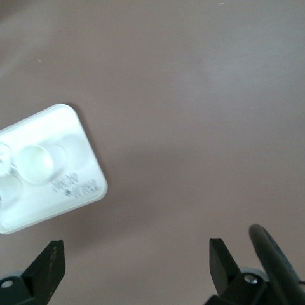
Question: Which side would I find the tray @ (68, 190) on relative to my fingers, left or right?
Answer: left

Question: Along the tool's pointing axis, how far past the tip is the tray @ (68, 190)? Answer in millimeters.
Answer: 384 mm

